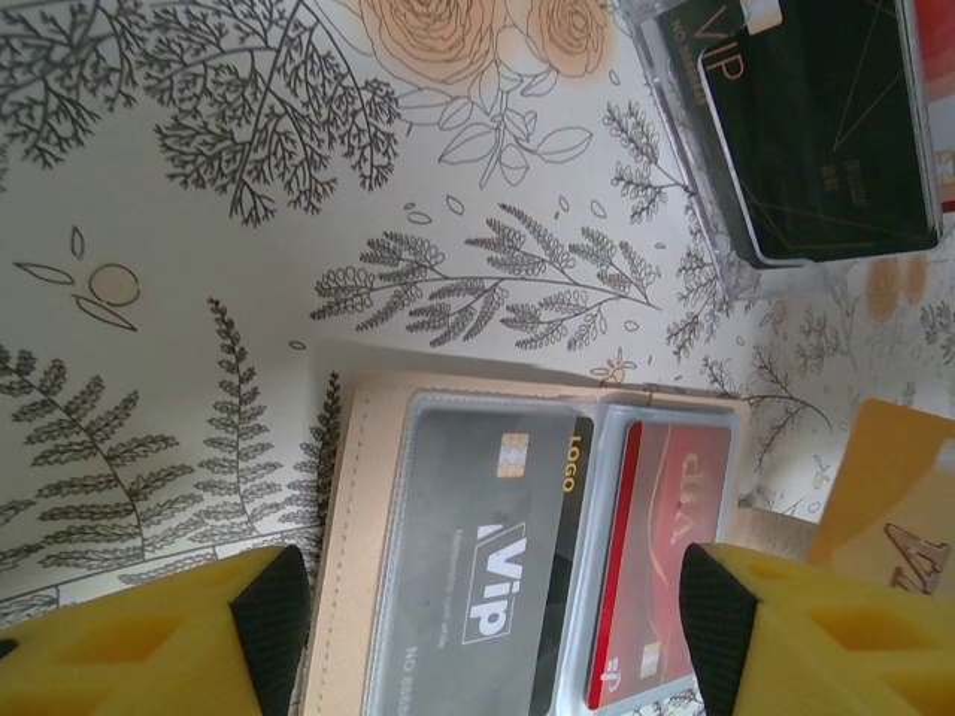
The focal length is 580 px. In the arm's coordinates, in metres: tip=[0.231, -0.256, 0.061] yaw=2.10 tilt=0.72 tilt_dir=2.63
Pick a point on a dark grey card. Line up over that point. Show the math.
Dark grey card: at (478, 567)
Going straight down, the gripper lands at: (369, 496)
Gap right in the picture ≈ 0.024 m
Gap up in the picture ≈ -0.021 m
Picture right, in the arm's axes = (cos(yaw), sin(yaw)) = (cos(2.10), sin(2.10)) = (-0.505, 0.863)
Picture up, in the arm's axes = (-sin(yaw), cos(yaw)) = (-0.863, -0.505)
Move = gap right * picture right + gap up * picture up = 0.024 * (-0.505, 0.863) + (-0.021) * (-0.863, -0.505) = (0.006, 0.031) m
Target = tip + move = (0.231, -0.256) + (0.006, 0.031) = (0.237, -0.225) m
Distance to move = sqrt(0.006^2 + 0.031^2) = 0.032 m
Already lined up (within 0.02 m)? 0.032 >= 0.02, so no
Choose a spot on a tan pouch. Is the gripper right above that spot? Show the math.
Tan pouch: at (360, 509)
Going straight down, the gripper lands at: (369, 496)
Gap right in the picture ≈ -0.002 m
Gap up in the picture ≈ -0.002 m
Picture right, in the arm's axes = (cos(yaw), sin(yaw)) = (cos(2.10), sin(2.10)) = (-0.505, 0.863)
Picture up, in the arm's axes = (-sin(yaw), cos(yaw)) = (-0.863, -0.505)
Move = gap right * picture right + gap up * picture up = -0.002 * (-0.505, 0.863) + (-0.002) * (-0.863, -0.505) = (0.003, -0.001) m
Target = tip + move = (0.231, -0.256) + (0.003, -0.001) = (0.234, -0.257) m
Distance to move = sqrt(0.003^2 + (-0.001)^2) = 0.003 m
Lined up (within 0.02 m)? 0.003 < 0.02, so yes
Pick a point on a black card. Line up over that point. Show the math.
Black card: at (821, 134)
Going straight down, the gripper lands at: (369, 496)
Gap right in the picture ≈ 0.120 m
Gap up in the picture ≈ 0.086 m
Picture right, in the arm's axes = (cos(yaw), sin(yaw)) = (cos(2.10), sin(2.10)) = (-0.505, 0.863)
Picture up, in the arm's axes = (-sin(yaw), cos(yaw)) = (-0.863, -0.505)
Move = gap right * picture right + gap up * picture up = 0.120 * (-0.505, 0.863) + 0.086 * (-0.863, -0.505) = (-0.135, 0.060) m
Target = tip + move = (0.231, -0.256) + (-0.135, 0.060) = (0.096, -0.196) m
Distance to move = sqrt((-0.135)^2 + 0.060^2) = 0.148 m
Already lined up (within 0.02 m)? 0.148 >= 0.02, so no
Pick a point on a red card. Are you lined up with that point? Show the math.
Red card: at (664, 554)
Going straight down, the gripper lands at: (369, 496)
Gap right in the picture ≈ 0.095 m
Gap up in the picture ≈ -0.038 m
Picture right, in the arm's axes = (cos(yaw), sin(yaw)) = (cos(2.10), sin(2.10)) = (-0.505, 0.863)
Picture up, in the arm's axes = (-sin(yaw), cos(yaw)) = (-0.863, -0.505)
Move = gap right * picture right + gap up * picture up = 0.095 * (-0.505, 0.863) + (-0.038) * (-0.863, -0.505) = (-0.015, 0.101) m
Target = tip + move = (0.231, -0.256) + (-0.015, 0.101) = (0.216, -0.155) m
Distance to move = sqrt((-0.015)^2 + 0.101^2) = 0.102 m
Lined up (within 0.02 m)? 0.102 >= 0.02, so no
